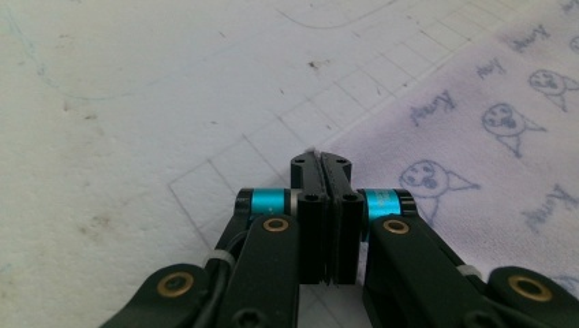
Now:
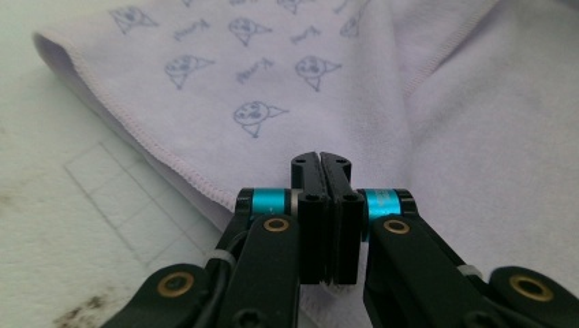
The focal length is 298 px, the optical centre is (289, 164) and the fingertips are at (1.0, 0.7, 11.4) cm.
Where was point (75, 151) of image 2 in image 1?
[181, 167]
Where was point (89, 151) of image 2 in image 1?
[196, 169]
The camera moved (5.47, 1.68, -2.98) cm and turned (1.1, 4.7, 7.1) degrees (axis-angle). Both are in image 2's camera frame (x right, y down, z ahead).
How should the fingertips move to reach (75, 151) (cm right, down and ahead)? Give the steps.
Same point in image 1: (181, 167)
Lens distortion: small
Corrected for the turn = (181, 167) rotated by (-1.1, -4.7, -7.1) degrees = (154, 188)
Shift in x = 154 − 75 = 79 px
Pixels from centre = 154 − 289 = -135 px
Depth = (focal length × move right − pixels from centre × move ahead) / shift = (298 × 5.47 − (-135) × (-2.98)) / 79 = (1630.06 − 402.3) / 79 = 1227.76 / 79 = 15.5 cm
Right of the camera ≈ -11.3 cm
Down from the camera ≈ -0.7 cm
Offset = (right, down, depth) − fingertips = (-11.3, -0.7, 15.5) − (1.0, 0.7, 11.4) = (-12.3, -1.4, 4.1) cm
If I closed now, would that point be between the fingertips? no
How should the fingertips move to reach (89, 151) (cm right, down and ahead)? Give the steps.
Same point in image 1: (196, 169)
Lens distortion: small
Corrected for the turn = (196, 169) rotated by (-1.1, -4.7, -7.1) degrees = (170, 188)
Shift in x = 170 − 89 = 81 px
Pixels from centre = 170 − 289 = -119 px
Depth = (focal length × move right − pixels from centre × move ahead) / shift = (298 × 5.47 − (-119) × (-2.98)) / 81 = (1630.06 − 354.62) / 81 = 1275.44 / 81 = 15.7 cm
Right of the camera ≈ -10.7 cm
Down from the camera ≈ -0.7 cm
Offset = (right, down, depth) − fingertips = (-10.7, -0.7, 15.7) − (1.0, 0.7, 11.4) = (-11.7, -1.4, 4.3) cm
If I closed now, would that point be between the fingertips? no
